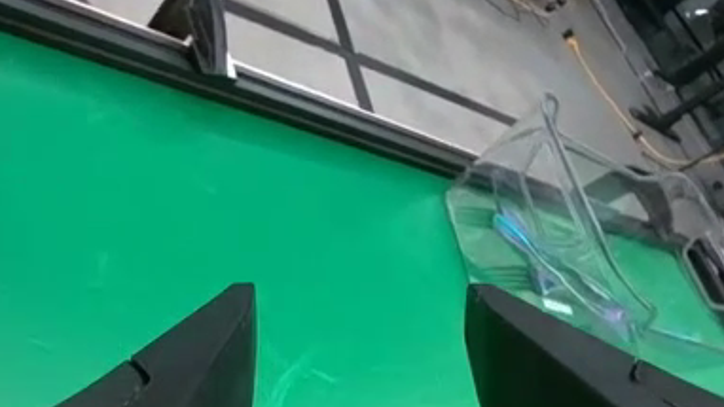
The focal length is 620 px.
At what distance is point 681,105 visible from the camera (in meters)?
4.765

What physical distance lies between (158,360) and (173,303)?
212 mm

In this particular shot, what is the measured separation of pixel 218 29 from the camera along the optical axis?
351 millimetres

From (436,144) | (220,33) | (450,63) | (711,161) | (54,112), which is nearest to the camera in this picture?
(54,112)

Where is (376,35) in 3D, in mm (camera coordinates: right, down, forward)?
(49, -669, 2452)

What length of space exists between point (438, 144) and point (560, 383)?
0.427 meters

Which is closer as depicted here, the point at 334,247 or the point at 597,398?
the point at 597,398

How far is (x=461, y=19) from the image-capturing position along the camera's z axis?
10.391ft

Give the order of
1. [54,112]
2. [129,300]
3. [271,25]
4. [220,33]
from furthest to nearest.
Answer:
1. [271,25]
2. [220,33]
3. [54,112]
4. [129,300]

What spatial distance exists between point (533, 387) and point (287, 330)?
0.241 metres

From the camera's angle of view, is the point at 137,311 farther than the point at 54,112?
No

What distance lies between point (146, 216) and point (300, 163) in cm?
12.4

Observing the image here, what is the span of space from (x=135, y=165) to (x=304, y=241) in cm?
10.6

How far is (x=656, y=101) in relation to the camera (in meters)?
4.948

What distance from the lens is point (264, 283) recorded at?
31.9 cm

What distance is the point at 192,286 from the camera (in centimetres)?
28.6

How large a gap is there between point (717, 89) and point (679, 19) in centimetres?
101.8

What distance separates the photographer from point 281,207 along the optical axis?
0.357 metres

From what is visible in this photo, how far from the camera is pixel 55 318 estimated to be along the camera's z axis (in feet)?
0.764

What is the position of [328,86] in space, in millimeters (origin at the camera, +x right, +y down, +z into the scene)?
(-115, -388, 2031)

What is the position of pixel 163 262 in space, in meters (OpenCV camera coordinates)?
(-0.094, 0.028, 0.282)

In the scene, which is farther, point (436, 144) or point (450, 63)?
point (450, 63)

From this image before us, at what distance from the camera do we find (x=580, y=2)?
5073 millimetres
